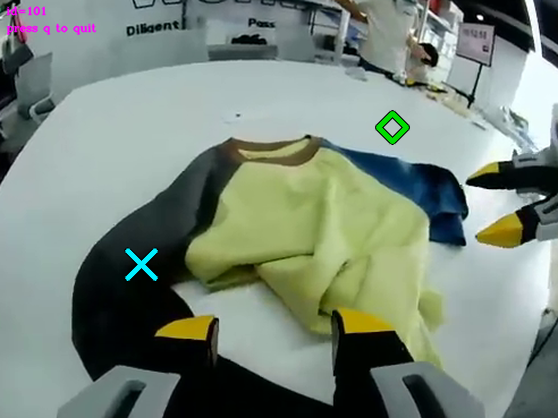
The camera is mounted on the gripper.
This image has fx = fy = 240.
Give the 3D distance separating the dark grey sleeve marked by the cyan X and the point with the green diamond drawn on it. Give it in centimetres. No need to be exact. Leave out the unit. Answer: 55
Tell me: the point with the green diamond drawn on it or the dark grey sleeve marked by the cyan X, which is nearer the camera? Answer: dark grey sleeve marked by the cyan X
